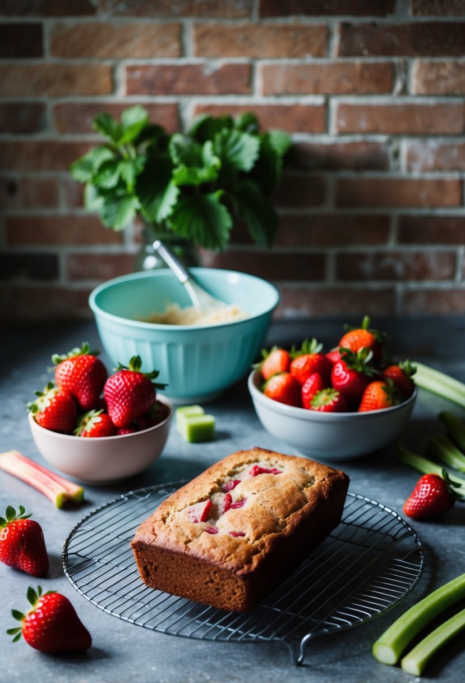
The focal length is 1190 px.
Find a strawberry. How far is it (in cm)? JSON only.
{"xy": [51, 624], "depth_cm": 85.3}
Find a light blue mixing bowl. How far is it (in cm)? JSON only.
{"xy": [184, 344], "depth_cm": 118.3}
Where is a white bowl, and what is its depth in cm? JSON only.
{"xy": [329, 426], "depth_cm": 106.5}
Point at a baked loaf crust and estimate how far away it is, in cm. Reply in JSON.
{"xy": [239, 528], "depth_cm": 90.7}
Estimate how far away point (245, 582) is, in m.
0.872
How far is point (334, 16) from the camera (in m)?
1.372
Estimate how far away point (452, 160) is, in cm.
143.1
